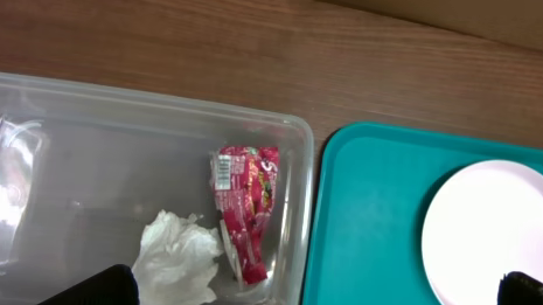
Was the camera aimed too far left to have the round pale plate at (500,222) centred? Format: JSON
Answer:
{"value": "yes"}
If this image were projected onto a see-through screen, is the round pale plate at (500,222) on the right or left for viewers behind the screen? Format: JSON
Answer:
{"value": "left"}
